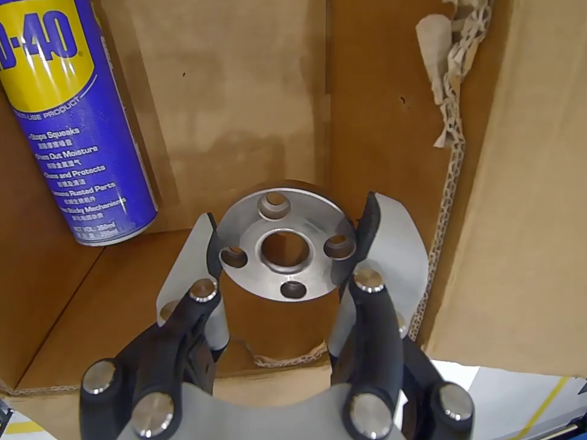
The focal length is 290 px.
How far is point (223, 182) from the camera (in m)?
0.262
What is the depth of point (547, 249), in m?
0.106
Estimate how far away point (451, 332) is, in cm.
14.0
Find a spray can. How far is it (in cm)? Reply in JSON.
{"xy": [40, 26], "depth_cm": 14.5}
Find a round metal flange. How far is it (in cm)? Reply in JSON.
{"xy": [307, 218], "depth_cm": 11.6}
